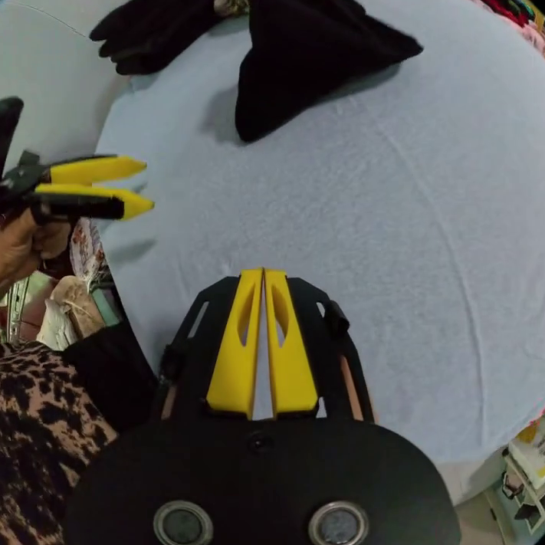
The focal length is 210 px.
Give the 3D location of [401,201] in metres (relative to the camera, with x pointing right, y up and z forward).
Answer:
(0.117, 0.065, 0.168)

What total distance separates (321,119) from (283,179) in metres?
0.075

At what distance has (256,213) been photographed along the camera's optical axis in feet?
0.647

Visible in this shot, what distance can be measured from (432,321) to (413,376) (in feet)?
0.175

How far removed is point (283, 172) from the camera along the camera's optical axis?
0.617ft

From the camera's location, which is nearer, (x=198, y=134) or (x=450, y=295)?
(x=450, y=295)

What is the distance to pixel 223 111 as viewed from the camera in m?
0.206

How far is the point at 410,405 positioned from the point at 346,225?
18.1 cm

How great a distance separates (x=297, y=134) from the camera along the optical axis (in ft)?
0.601

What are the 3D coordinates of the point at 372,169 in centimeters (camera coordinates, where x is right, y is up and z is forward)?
(8.9, 9.2, 16.7)

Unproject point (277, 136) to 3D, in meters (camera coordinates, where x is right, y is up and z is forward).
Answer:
(0.006, 0.135, 0.189)

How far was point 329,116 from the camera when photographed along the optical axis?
6.86 inches

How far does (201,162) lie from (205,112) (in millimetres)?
77

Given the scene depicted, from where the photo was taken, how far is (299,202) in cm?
18.7

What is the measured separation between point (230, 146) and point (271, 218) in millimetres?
96

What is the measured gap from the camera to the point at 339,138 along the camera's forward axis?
0.173 metres

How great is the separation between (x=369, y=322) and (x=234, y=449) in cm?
16.5

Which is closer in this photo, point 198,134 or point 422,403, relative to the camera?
point 422,403

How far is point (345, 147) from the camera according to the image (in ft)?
0.563

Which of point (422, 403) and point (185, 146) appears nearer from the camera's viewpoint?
point (422, 403)

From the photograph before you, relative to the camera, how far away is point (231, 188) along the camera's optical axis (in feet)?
0.664
